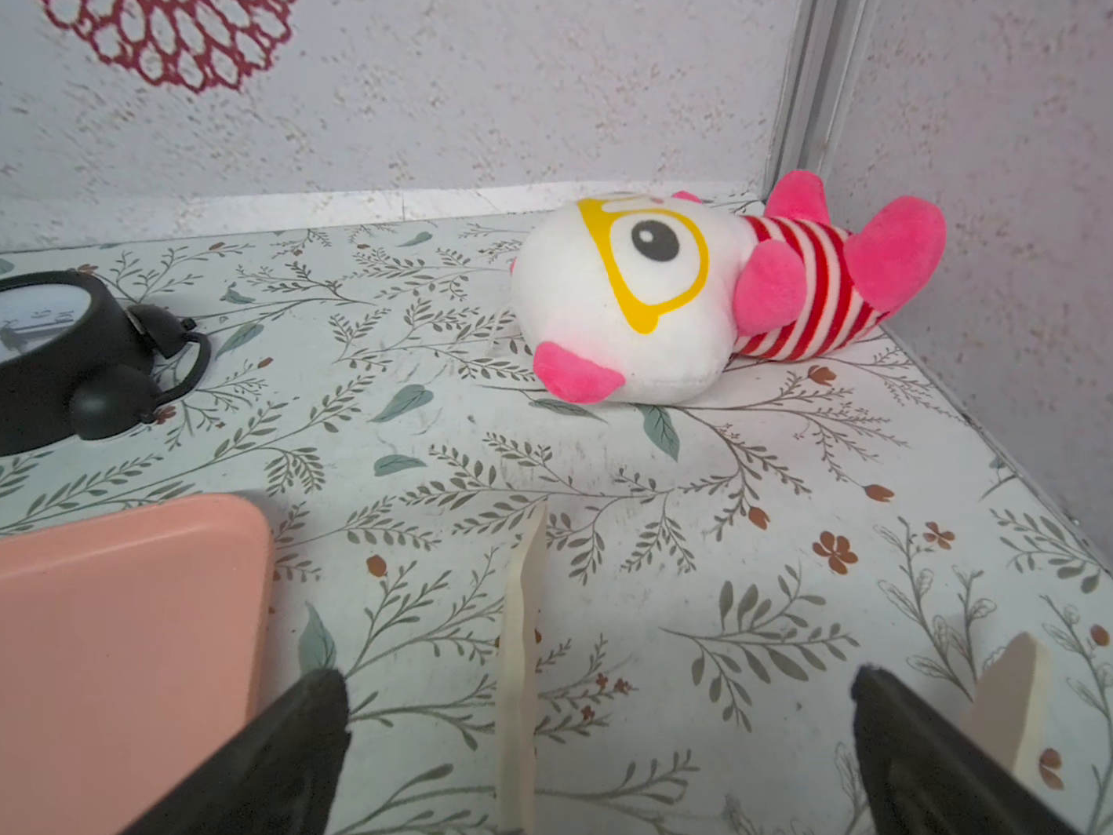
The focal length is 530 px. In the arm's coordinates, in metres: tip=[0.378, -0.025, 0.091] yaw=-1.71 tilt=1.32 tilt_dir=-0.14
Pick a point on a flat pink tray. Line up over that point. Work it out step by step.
Flat pink tray: pixel (60, 635)
Where the gripper would land: (599, 826)
Error right in the image: about -0.184 m
Error up in the image: about 0.051 m
Image right, in the arm's axes = (cos(yaw), sin(yaw)) = (cos(-1.71), sin(-1.71)) = (-0.139, -0.990)
Image up, in the arm's axes = (-sin(yaw), cos(yaw)) = (0.990, -0.139)
Move = error right * image right + error up * image up = -0.184 * (-0.139, -0.990) + 0.051 * (0.990, -0.139) = (0.076, 0.175) m
Target = tip + move = (0.378, -0.025) + (0.076, 0.175) = (0.454, 0.150) m
Distance to move = sqrt(0.076^2 + 0.175^2) = 0.191 m
Lined up before the move (within 0.02 m)? 0.191 >= 0.02, so no
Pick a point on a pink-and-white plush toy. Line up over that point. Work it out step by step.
Pink-and-white plush toy: pixel (669, 292)
Where the gripper would land: (599, 826)
Error right in the image: about 0.029 m
Error up in the image: about 0.146 m
Image right, in the arm's axes = (cos(yaw), sin(yaw)) = (cos(-1.71), sin(-1.71)) = (-0.139, -0.990)
Image up, in the arm's axes = (-sin(yaw), cos(yaw)) = (0.990, -0.139)
Move = error right * image right + error up * image up = 0.029 * (-0.139, -0.990) + 0.146 * (0.990, -0.139) = (0.141, -0.049) m
Target = tip + move = (0.378, -0.025) + (0.141, -0.049) = (0.519, -0.074) m
Distance to move = sqrt(0.141^2 + (-0.049)^2) = 0.149 m
Lined up before the move (within 0.02 m)? 0.149 >= 0.02, so no
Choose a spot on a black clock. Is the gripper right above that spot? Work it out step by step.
Black clock: pixel (2, 351)
Where the gripper would land: (599, 826)
Error right in the image: about -0.277 m
Error up in the image: about 0.165 m
Image right, in the arm's axes = (cos(yaw), sin(yaw)) = (cos(-1.71), sin(-1.71)) = (-0.139, -0.990)
Image up, in the arm's axes = (-sin(yaw), cos(yaw)) = (0.990, -0.139)
Move = error right * image right + error up * image up = -0.277 * (-0.139, -0.990) + 0.165 * (0.990, -0.139) = (0.202, 0.251) m
Target = tip + move = (0.378, -0.025) + (0.202, 0.251) = (0.580, 0.226) m
Distance to move = sqrt(0.202^2 + 0.251^2) = 0.322 m
Lined up (within 0.02 m)? 0.322 >= 0.02, so no
